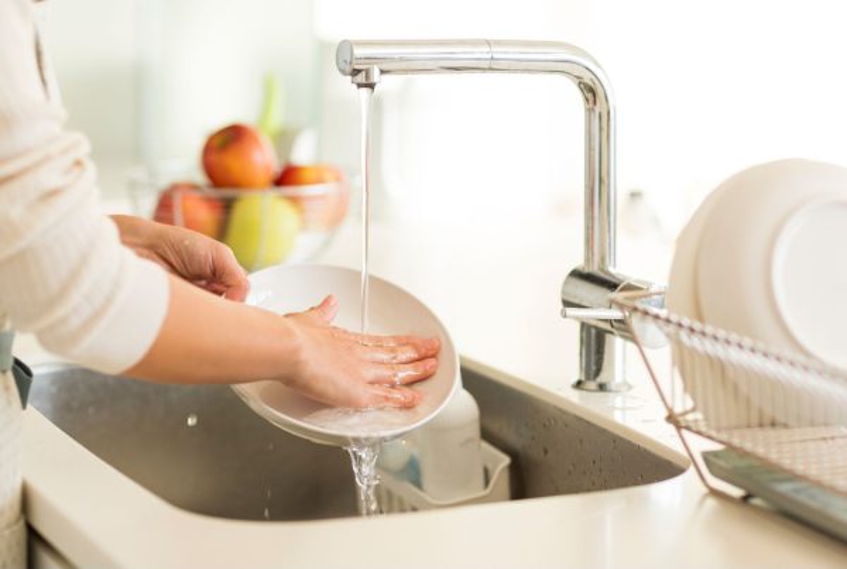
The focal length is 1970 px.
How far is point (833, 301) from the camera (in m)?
1.393
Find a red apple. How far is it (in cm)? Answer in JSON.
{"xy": [239, 158], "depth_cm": 229.6}
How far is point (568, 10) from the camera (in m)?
3.009
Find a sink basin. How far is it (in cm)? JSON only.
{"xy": [307, 473], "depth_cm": 184.5}
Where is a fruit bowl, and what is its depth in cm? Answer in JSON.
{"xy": [246, 213], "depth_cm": 224.7}
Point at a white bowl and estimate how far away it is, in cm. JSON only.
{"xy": [380, 321], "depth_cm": 167.3}
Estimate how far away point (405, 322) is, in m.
1.665
